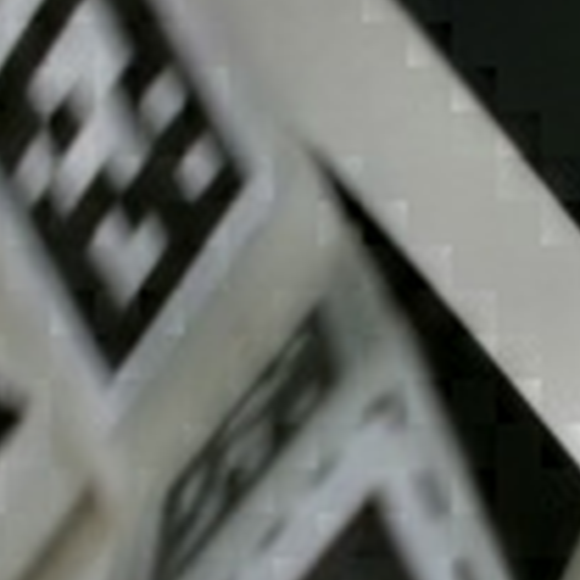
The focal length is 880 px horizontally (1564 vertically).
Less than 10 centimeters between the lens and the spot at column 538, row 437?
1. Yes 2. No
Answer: 2
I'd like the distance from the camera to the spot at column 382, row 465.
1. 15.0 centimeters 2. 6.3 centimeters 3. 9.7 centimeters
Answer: 2
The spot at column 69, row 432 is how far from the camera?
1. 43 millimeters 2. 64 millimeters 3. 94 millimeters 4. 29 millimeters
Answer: 3
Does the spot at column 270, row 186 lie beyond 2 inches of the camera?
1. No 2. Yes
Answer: 2
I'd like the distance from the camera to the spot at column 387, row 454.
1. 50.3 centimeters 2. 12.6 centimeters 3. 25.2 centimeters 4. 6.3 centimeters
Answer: 4
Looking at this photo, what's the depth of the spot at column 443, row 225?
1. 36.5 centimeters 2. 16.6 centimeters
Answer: 2
